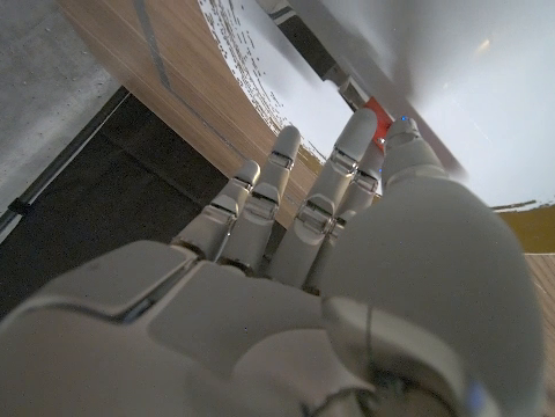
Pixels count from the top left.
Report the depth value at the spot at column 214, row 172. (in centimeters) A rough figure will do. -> 70cm
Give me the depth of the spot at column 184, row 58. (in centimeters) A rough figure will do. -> 29cm
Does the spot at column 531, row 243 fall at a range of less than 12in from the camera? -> yes
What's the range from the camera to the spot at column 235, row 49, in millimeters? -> 209mm
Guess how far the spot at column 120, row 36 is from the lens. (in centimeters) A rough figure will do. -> 38cm
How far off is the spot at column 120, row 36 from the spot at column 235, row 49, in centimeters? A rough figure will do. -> 26cm
